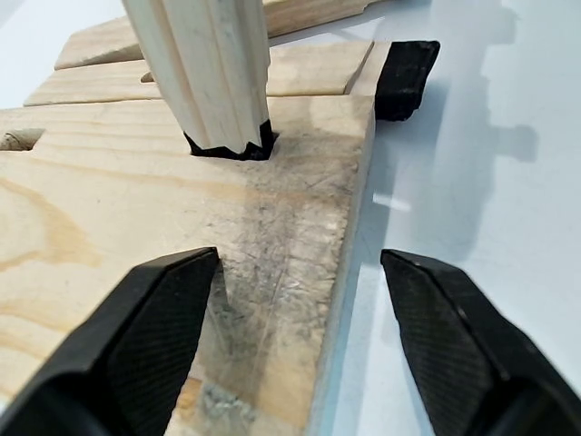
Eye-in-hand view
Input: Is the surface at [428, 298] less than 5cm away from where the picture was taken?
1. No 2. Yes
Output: 1.
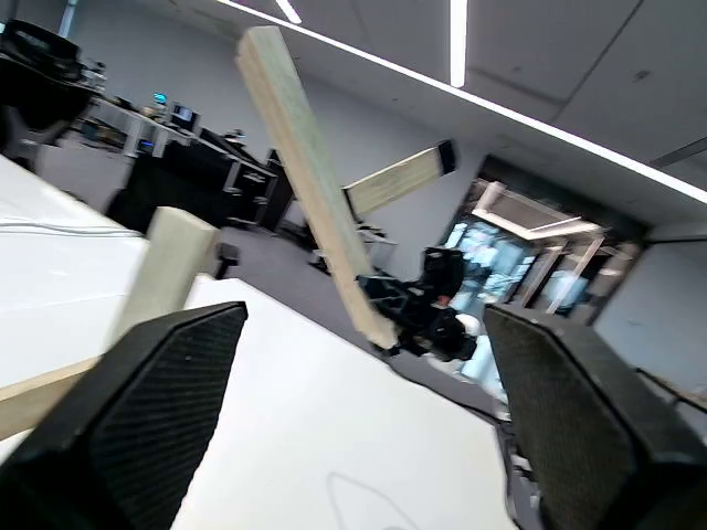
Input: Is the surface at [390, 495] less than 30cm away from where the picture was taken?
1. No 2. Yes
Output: 1.
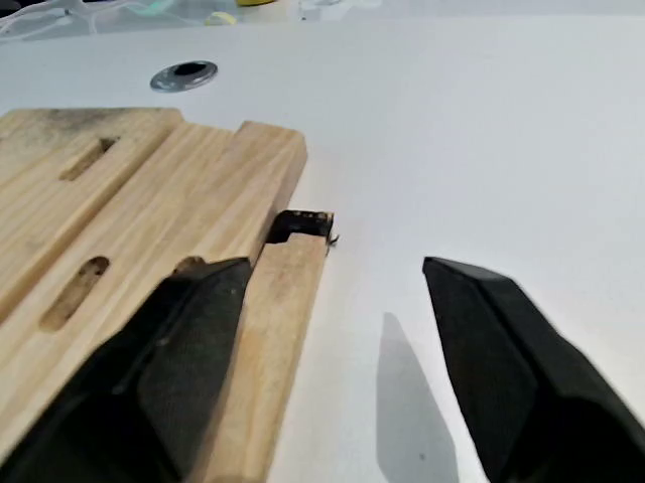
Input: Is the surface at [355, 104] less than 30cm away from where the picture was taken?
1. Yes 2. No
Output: 1.
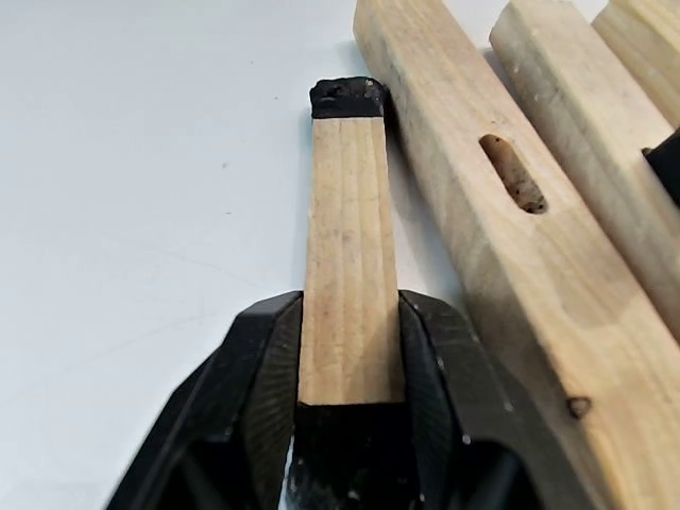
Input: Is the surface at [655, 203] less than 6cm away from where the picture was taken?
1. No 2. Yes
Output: 1.
